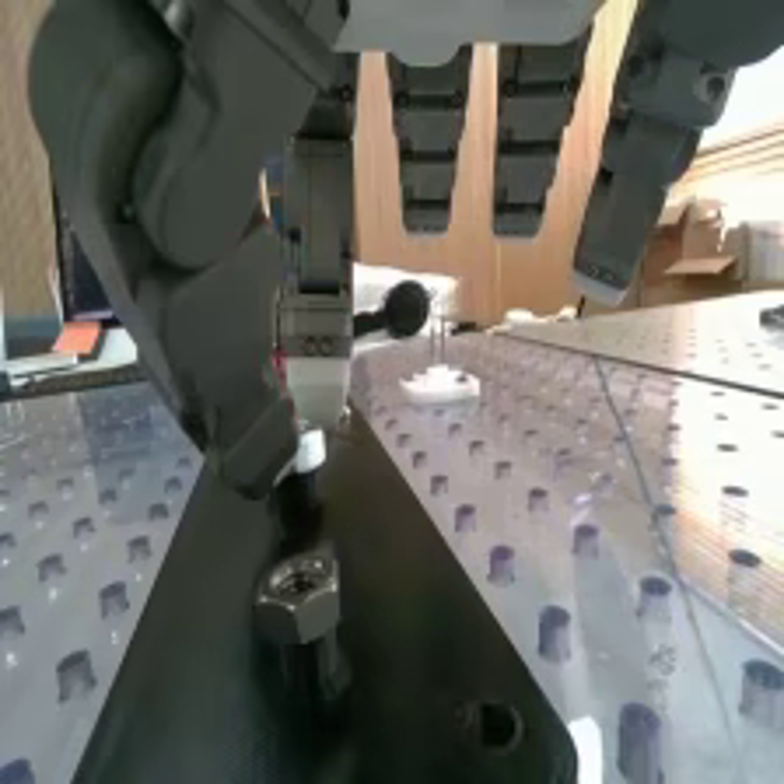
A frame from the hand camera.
To pick up the nut, how wide is it across (centimeters)?
=> 1.3 cm.
